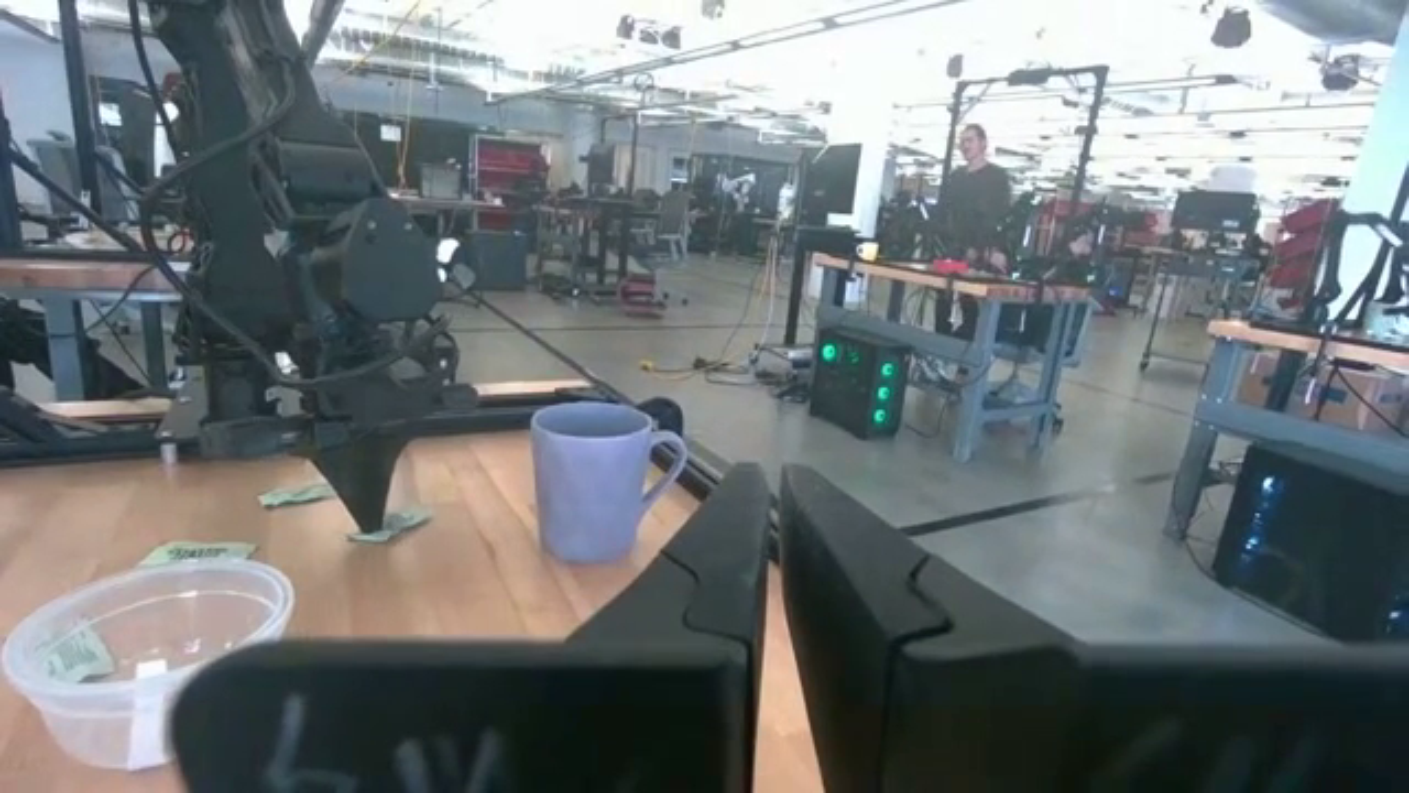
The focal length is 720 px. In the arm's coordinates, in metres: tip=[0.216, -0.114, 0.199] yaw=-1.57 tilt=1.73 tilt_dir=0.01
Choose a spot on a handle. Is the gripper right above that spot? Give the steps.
Handle: at (663, 439)
Where the gripper would land: below the picture
Offset right in the picture ≈ -0.033 m
Offset up in the picture ≈ 0.431 m
Picture right, in the arm's axes = (cos(yaw), sin(yaw)) = (cos(-1.57), sin(-1.57)) = (0.001, -1.000)
Picture up, in the arm's axes = (-sin(yaw), cos(yaw)) = (1.000, 0.001)
Move = offset right × picture right + offset up × picture up = -0.033 × (0.001, -1.000) + 0.431 × (1.000, 0.001) = (0.431, 0.033) m
Target = tip + move = (0.216, -0.114) + (0.431, 0.033) = (0.647, -0.081) m
Distance to move = √(0.431² + 0.033²) = 0.432 m
Lined up (within 0.02 m)? 0.432 ≥ 0.02, so no
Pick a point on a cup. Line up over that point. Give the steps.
Cup: at (575, 492)
Where the gripper would land: below the picture
Offset right in the picture ≈ -0.089 m
Offset up in the picture ≈ 0.376 m
Picture right, in the arm's axes = (cos(yaw), sin(yaw)) = (cos(-1.57), sin(-1.57)) = (0.001, -1.000)
Picture up, in the arm's axes = (-sin(yaw), cos(yaw)) = (1.000, 0.001)
Move = offset right × picture right + offset up × picture up = -0.089 × (0.001, -1.000) + 0.376 × (1.000, 0.001) = (0.376, 0.089) m
Target = tip + move = (0.216, -0.114) + (0.376, 0.089) = (0.592, -0.025) m
Distance to move = √(0.376² + 0.089²) = 0.386 m
Lined up before the move (within 0.02 m)? 0.386 ≥ 0.02, so no
